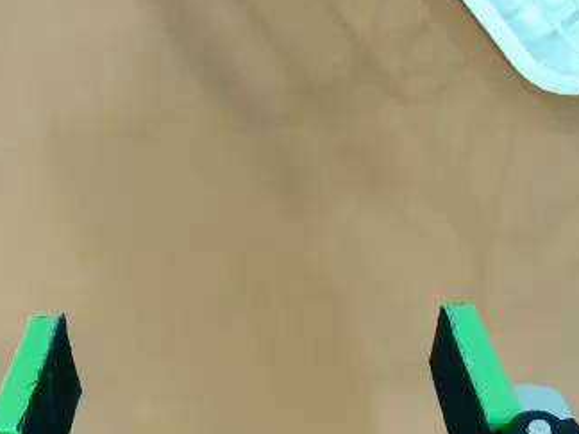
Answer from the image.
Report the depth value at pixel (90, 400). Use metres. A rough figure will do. 0.30 metres
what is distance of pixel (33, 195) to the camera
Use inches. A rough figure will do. 12 inches
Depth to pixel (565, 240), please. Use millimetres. 292 millimetres
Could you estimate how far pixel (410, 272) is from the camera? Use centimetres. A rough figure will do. 30 centimetres
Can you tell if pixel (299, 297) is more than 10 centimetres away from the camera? yep
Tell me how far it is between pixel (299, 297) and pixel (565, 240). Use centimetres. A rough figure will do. 13 centimetres
